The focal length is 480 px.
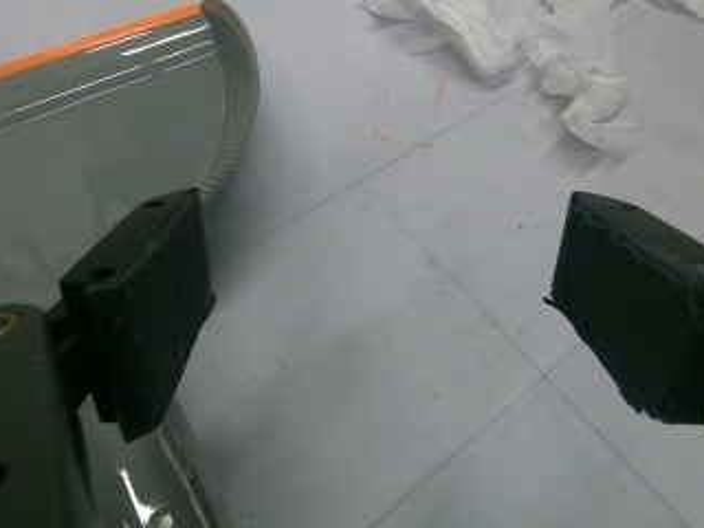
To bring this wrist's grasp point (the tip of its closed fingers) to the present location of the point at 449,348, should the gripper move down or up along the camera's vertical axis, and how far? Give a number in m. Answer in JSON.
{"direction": "down", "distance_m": 0.031}

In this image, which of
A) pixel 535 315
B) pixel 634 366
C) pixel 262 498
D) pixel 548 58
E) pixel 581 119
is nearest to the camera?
pixel 634 366

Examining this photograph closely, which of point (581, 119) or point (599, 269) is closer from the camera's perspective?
point (599, 269)

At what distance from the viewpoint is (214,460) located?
0.133 meters

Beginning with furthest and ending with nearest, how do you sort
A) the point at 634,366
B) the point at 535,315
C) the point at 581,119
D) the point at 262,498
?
the point at 581,119 → the point at 535,315 → the point at 262,498 → the point at 634,366

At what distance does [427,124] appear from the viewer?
19.6 centimetres

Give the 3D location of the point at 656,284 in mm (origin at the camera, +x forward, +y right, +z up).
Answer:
(76, 49, -3)

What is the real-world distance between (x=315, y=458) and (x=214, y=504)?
0.029m

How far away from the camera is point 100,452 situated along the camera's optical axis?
5.14 inches

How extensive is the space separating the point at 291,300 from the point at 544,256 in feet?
0.290

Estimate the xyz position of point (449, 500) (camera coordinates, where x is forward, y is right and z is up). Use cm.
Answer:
(12.8, 2.6, -6.4)

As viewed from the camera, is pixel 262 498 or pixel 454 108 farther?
pixel 454 108

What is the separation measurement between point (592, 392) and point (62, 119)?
0.220 m

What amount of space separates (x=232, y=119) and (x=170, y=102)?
33 mm

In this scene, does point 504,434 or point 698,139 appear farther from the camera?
point 698,139

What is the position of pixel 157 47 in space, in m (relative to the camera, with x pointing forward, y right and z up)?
(0.213, -0.087, 0.097)

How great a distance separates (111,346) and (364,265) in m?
0.100

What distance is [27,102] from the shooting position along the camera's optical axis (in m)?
0.198

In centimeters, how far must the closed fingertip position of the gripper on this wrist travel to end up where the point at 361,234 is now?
6.2

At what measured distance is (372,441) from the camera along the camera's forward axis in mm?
136

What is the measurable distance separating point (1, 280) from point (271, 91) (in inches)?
4.89

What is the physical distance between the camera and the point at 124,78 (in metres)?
0.205

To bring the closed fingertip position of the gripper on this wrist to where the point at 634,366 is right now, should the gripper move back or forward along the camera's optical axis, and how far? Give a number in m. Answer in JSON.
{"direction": "back", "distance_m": 0.025}

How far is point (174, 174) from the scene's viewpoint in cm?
18.2

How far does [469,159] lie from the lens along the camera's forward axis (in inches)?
7.35

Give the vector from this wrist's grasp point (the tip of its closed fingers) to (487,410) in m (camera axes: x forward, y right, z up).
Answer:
(0.032, 0.035, -0.048)

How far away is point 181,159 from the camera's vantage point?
0.607 ft
